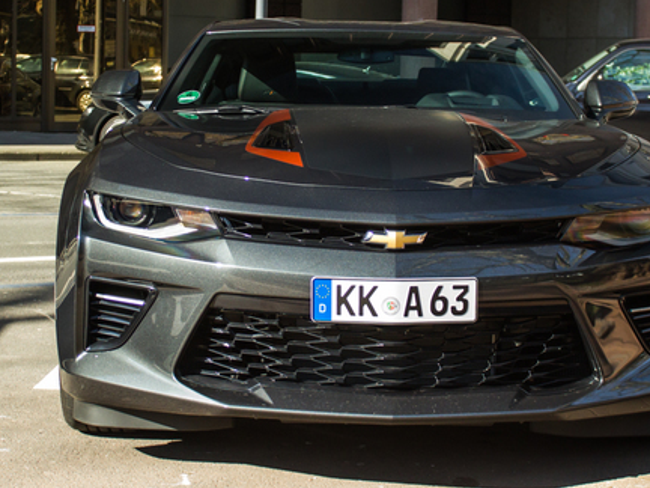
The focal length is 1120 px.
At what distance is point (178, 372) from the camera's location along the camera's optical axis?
10.9ft

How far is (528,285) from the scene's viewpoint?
3228mm

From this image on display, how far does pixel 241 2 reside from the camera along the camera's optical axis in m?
26.6

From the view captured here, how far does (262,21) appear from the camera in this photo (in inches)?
206

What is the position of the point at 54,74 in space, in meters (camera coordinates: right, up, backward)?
(-4.90, 3.07, -20.25)

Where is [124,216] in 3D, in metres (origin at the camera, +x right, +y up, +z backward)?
(-0.62, 0.09, -3.43)

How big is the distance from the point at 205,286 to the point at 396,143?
87cm

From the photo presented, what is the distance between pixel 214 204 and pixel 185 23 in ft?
76.4

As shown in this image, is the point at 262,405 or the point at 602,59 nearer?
the point at 262,405

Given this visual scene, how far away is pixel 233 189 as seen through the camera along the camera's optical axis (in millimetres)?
3337

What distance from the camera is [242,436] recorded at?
13.0 feet

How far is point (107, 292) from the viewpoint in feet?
11.1

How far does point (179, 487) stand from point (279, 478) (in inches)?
12.6

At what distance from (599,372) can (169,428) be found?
4.35 ft

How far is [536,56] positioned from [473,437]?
198 centimetres

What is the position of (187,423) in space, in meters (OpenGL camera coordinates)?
(-0.42, -0.55, -3.43)

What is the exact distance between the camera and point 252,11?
2685 centimetres

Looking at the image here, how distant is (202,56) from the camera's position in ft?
16.5

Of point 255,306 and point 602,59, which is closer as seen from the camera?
point 255,306

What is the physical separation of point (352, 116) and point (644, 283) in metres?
1.28
